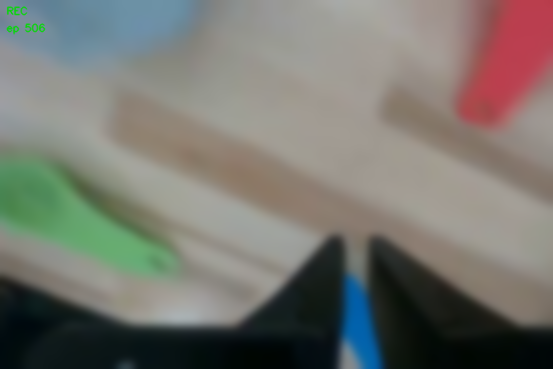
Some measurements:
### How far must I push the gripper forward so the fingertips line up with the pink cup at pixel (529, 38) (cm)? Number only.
11.6

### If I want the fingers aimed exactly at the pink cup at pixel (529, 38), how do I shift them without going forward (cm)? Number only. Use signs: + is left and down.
-9.9, -6.3

